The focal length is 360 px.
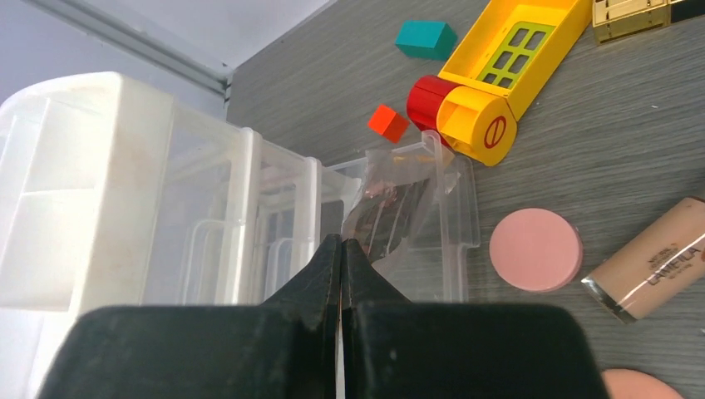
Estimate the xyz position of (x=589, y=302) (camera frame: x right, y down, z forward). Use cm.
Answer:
(15.0, 6.2, 22.1)

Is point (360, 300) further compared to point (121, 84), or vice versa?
point (121, 84)

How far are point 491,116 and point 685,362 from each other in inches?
6.80

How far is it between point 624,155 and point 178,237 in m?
0.281

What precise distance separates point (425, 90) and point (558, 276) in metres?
0.155

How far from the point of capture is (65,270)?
20.3 centimetres

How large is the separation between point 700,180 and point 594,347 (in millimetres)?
113

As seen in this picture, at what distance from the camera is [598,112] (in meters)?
0.242

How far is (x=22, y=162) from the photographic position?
0.746ft

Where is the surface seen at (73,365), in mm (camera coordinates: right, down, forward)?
(-24, 14, 31)

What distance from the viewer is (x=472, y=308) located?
1.35 inches

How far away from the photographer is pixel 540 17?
0.277 m

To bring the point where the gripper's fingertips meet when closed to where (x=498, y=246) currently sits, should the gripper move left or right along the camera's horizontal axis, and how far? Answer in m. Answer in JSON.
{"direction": "right", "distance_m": 0.108}

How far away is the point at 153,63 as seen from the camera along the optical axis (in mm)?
602

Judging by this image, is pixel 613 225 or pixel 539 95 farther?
pixel 539 95

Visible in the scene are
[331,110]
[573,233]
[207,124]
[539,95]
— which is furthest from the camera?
[331,110]

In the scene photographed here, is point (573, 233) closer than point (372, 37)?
Yes

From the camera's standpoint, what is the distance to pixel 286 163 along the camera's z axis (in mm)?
290

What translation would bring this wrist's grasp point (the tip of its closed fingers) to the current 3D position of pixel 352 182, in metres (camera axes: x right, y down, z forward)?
(0.007, -0.040, 0.212)

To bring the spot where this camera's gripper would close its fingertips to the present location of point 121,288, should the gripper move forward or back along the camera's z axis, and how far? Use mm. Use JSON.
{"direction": "forward", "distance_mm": 32}

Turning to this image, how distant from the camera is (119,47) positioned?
56.5cm

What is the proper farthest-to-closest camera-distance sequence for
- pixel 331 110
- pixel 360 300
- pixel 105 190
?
1. pixel 331 110
2. pixel 105 190
3. pixel 360 300

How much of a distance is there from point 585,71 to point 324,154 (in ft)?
0.845

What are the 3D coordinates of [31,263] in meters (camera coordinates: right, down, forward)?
(-0.176, 0.033, 0.197)

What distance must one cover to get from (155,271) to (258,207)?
0.082 meters

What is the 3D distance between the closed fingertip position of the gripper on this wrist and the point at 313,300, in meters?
0.067

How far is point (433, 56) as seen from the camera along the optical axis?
33.9cm
